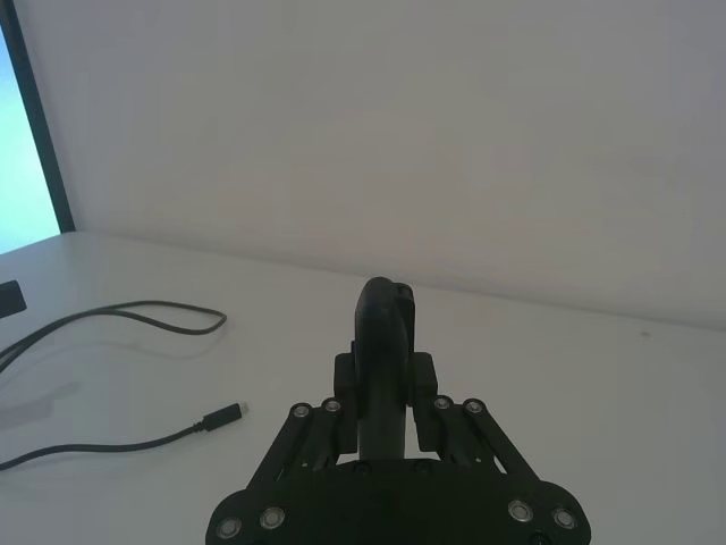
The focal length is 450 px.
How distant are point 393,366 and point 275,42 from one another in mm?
499

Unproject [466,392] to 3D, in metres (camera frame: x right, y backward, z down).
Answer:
(0.089, -0.391, 0.104)

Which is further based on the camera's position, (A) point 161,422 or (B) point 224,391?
(B) point 224,391

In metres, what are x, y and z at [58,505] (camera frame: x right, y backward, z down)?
(-0.202, -0.292, 0.153)

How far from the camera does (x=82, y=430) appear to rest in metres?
0.352

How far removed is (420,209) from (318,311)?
17.7cm

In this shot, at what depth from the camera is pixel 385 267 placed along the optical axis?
602 millimetres

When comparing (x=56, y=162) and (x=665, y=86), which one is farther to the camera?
(x=56, y=162)

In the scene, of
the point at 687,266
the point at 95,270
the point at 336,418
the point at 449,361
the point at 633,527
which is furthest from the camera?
the point at 95,270

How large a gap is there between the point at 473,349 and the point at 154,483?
0.300 metres

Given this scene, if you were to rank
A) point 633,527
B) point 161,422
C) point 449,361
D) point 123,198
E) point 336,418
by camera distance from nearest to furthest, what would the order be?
point 336,418
point 633,527
point 161,422
point 449,361
point 123,198

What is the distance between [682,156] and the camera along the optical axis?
436 millimetres

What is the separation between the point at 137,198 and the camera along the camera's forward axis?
2.329 feet

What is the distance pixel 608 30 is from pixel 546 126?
98 millimetres

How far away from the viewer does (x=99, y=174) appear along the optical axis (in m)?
0.720

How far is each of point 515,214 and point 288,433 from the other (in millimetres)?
445

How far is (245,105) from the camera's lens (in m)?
0.577

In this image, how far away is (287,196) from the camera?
2.007 feet

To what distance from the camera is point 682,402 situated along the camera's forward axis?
1.234 ft

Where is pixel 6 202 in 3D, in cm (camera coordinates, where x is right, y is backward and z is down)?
(-67.9, -84.0, -13.3)

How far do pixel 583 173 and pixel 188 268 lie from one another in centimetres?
51.5

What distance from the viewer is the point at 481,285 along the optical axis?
566mm

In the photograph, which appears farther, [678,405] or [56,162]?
[56,162]
